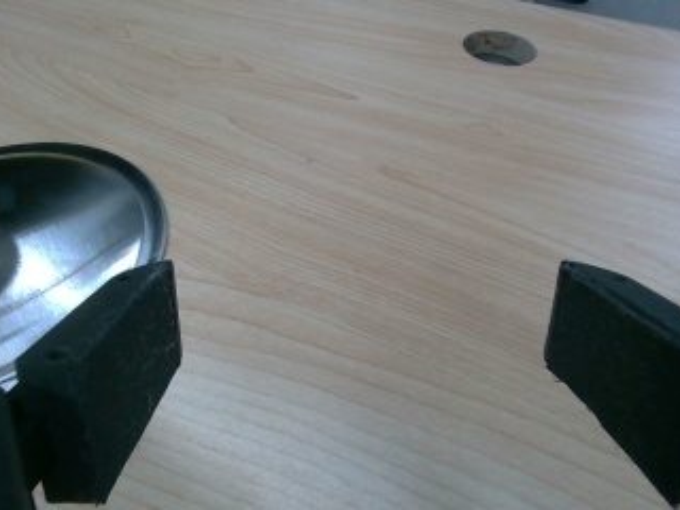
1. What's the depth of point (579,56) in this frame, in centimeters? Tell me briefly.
The z-distance from the camera to point (579,56) is 31.8 centimeters.
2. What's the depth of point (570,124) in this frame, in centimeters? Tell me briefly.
The z-distance from the camera to point (570,124) is 26.7 centimeters.
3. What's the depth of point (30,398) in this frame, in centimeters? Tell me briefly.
The z-distance from the camera to point (30,398) is 6.1 centimeters.
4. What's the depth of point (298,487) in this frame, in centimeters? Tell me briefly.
The z-distance from the camera to point (298,487) is 14.0 centimeters.
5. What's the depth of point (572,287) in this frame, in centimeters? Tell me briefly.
The z-distance from the camera to point (572,287) is 9.1 centimeters.
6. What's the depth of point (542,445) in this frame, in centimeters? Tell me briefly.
The z-distance from the camera to point (542,445) is 15.2 centimeters.
